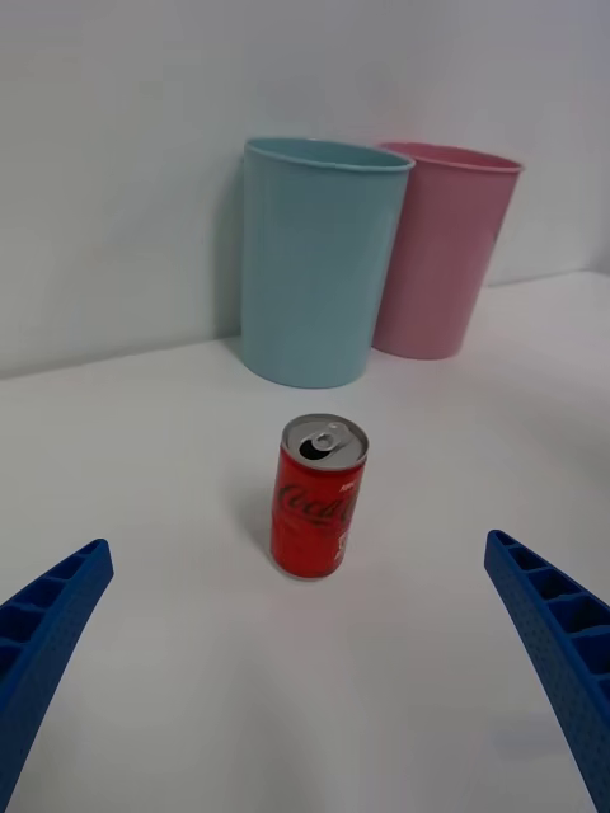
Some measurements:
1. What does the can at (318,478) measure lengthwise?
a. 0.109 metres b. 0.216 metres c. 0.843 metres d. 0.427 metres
a. 0.109 metres
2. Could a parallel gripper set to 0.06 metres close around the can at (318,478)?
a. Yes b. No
a. Yes
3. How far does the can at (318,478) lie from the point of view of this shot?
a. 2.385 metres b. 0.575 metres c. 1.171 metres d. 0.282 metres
d. 0.282 metres
